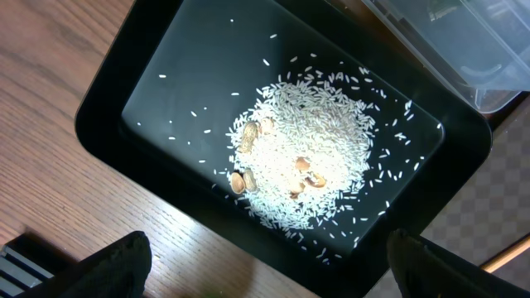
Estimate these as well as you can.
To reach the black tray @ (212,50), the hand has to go left.
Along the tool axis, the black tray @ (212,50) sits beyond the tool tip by seventeen centimetres.
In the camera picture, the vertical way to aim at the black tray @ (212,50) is up.
